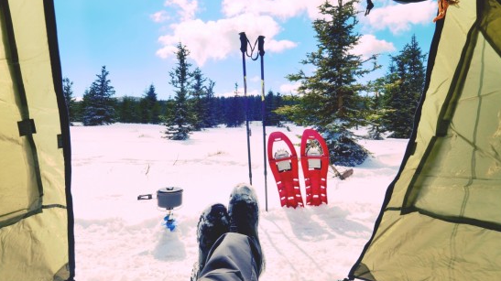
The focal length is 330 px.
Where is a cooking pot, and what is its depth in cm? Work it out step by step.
Location: (167, 197)
Opposite edges: (138, 198), (182, 197)
Size in the image = √((182 − 138)² + (198 − 197)²) = 44 px
Physical size ≈ 23.4 cm
Depth = focal length × physical size ÷ size in the image = 330 × 23.4 ÷ 44 = 175.5 cm
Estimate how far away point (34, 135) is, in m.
1.236
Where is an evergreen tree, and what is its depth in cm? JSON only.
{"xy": [333, 76], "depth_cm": 471.3}
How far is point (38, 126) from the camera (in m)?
1.237
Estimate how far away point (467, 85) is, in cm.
118.9
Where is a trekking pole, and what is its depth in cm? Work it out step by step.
Location: (263, 111)
Opposite edges: (261, 36), (266, 210)
Size in the image = √((266 − 261)² + (210 − 36)²) = 174 px
Physical size ≈ 125.3 cm
Depth = focal length × physical size ÷ size in the image = 330 × 125.3 ÷ 174 = 237.6 cm
